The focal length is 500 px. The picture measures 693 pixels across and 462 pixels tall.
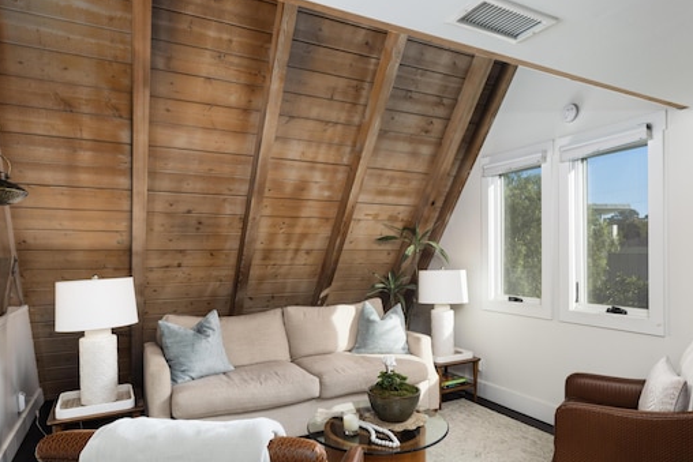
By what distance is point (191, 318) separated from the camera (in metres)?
3.66

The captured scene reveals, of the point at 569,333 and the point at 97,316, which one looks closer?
the point at 97,316

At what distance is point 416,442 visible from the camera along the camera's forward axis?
2368 mm

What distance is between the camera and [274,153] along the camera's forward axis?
355cm

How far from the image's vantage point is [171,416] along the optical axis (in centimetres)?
304

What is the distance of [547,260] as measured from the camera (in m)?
3.61

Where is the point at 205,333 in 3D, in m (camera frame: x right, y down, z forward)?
(-0.96, 0.70, 3.46)

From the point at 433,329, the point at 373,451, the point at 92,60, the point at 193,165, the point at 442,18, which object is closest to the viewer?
the point at 442,18

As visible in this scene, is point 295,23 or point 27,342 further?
point 27,342

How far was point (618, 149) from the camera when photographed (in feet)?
10.6

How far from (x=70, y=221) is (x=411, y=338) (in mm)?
2578

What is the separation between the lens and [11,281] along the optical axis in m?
3.32

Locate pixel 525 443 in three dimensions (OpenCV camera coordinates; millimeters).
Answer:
(1184, 1403, 3213)

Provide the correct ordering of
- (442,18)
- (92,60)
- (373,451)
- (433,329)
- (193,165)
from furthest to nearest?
(433,329)
(193,165)
(92,60)
(373,451)
(442,18)

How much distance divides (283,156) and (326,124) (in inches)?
14.9

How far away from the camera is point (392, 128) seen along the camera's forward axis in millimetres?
3799

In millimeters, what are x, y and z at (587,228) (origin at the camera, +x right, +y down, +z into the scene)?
(1694, -19, 3468)

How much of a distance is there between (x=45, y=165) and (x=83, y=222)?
1.49 feet

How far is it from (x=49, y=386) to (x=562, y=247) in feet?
13.6

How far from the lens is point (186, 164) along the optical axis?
3.39m

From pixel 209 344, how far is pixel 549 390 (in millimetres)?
2449

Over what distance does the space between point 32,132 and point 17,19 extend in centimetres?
63

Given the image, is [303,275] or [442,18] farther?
[303,275]
